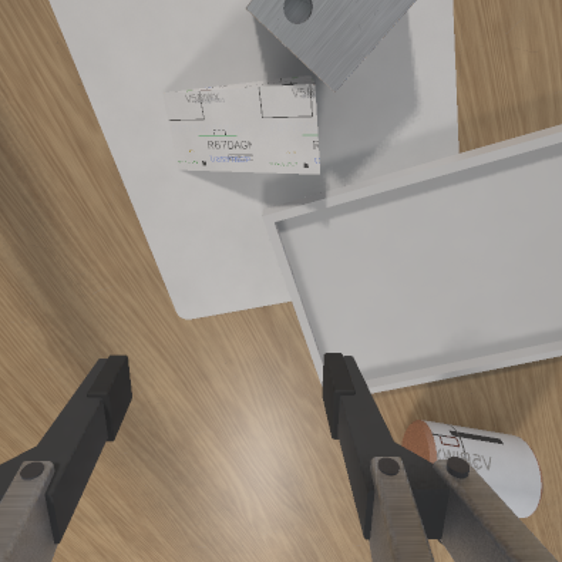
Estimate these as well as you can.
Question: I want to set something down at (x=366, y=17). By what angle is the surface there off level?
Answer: Roughly 0 degrees

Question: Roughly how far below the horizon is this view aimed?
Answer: Roughly 58 degrees

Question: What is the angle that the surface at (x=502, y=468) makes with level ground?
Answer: Roughly 56 degrees

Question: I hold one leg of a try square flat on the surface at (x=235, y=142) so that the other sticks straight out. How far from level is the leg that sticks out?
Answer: Roughly 67 degrees

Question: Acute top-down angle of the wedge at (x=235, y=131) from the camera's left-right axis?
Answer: Roughly 6 degrees

